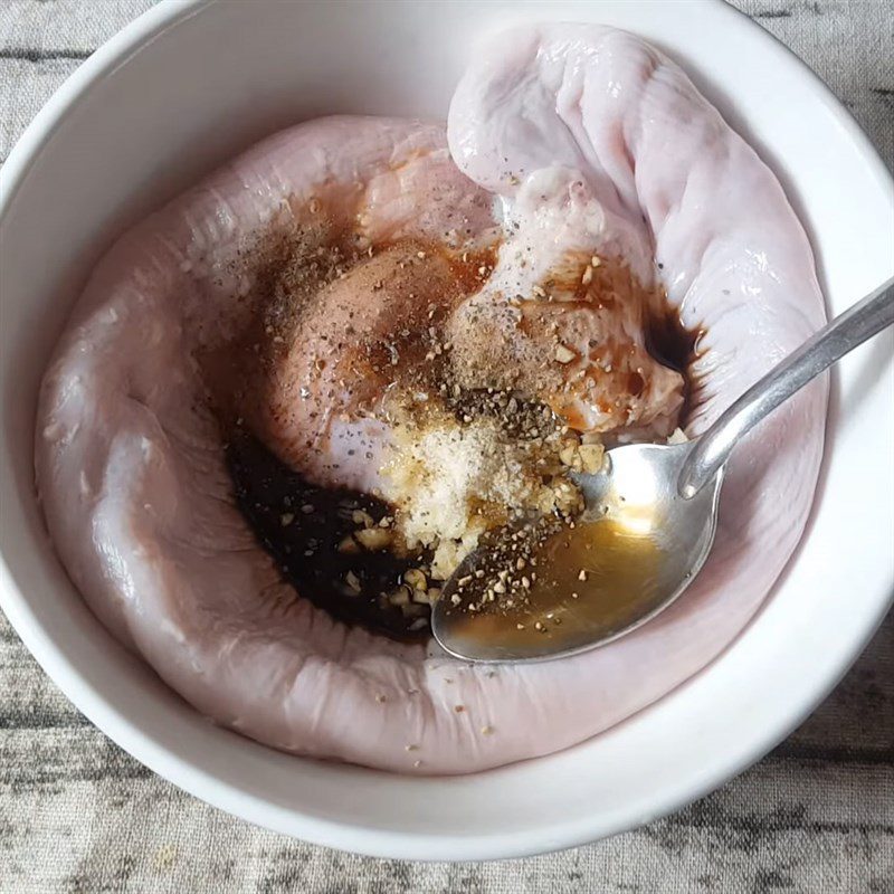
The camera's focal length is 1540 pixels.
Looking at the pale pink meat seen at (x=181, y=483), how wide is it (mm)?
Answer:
around 163 mm
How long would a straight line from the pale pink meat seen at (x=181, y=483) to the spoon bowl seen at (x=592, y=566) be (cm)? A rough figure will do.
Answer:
around 9 cm
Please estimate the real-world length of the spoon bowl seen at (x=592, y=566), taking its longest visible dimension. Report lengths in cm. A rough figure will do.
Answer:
around 7 cm
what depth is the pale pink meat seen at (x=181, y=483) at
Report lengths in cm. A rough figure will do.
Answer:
around 32 cm
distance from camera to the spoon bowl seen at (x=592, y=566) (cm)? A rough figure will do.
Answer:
around 32 cm
